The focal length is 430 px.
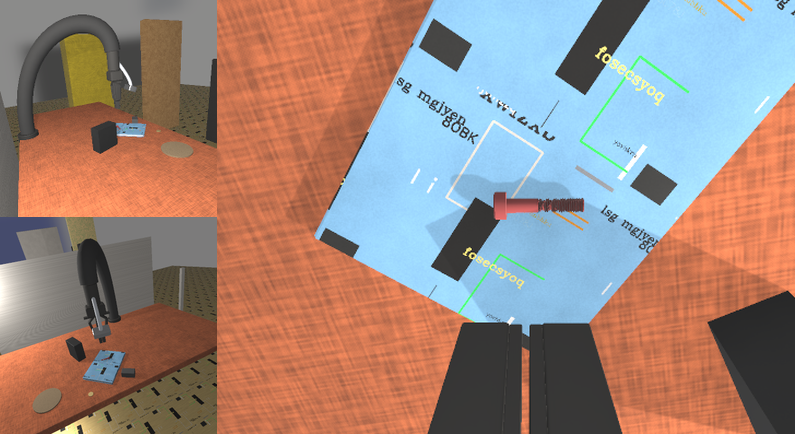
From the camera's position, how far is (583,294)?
0.633 ft

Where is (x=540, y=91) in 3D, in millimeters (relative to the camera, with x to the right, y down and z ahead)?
(13, -47, 159)

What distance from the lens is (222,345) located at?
226 mm

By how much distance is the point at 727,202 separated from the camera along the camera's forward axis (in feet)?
0.597

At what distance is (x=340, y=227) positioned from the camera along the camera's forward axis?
0.186 metres

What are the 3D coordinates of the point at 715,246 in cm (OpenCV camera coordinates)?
(9.6, 1.4, 19.1)

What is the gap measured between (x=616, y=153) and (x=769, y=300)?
0.356ft

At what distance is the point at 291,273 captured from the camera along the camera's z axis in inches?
8.16

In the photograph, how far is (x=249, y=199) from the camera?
193 mm

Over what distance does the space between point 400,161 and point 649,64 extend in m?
0.103

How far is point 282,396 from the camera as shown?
0.238 m

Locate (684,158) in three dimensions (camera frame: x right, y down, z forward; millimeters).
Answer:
(72, -24, 166)

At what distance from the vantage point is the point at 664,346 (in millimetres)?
214

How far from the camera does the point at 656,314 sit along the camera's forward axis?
20.6 centimetres
